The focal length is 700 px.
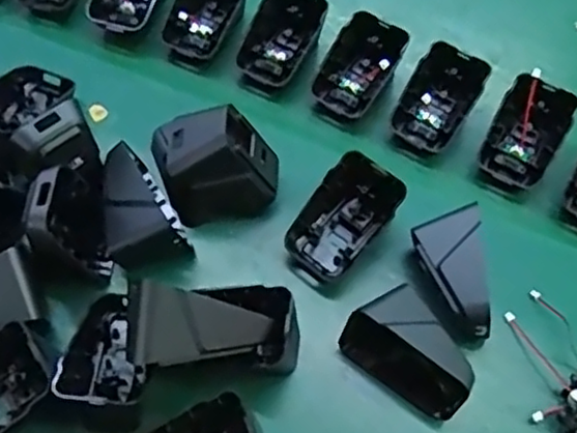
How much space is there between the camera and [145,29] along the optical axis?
0.492m

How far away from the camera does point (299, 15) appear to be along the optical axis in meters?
0.465

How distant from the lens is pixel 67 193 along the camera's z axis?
0.361 metres

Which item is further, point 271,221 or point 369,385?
point 271,221

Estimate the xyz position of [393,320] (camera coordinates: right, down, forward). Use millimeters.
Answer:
(52, 52, 348)

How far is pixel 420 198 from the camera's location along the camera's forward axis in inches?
17.42

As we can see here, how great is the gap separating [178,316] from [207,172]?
0.092m

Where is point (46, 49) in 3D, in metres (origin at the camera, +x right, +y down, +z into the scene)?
(-0.169, -0.117, 0.491)

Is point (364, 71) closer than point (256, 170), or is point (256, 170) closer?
point (256, 170)

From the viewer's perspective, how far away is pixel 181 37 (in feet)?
1.585

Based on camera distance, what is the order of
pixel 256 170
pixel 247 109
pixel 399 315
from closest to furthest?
pixel 399 315
pixel 256 170
pixel 247 109

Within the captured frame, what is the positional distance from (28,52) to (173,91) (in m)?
0.107

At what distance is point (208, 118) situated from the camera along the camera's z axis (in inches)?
14.95

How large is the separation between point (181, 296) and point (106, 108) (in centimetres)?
18.6

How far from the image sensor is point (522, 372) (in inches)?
14.93

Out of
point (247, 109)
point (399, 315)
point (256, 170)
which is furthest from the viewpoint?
point (247, 109)

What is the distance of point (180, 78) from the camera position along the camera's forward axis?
1.572 ft

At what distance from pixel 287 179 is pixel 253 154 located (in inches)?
2.13

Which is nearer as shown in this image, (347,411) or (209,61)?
(347,411)

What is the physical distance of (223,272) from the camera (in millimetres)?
409

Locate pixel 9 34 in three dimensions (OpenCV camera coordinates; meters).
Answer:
(-0.198, -0.129, 0.499)

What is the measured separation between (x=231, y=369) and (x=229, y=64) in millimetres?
218

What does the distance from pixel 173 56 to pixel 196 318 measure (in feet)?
0.748
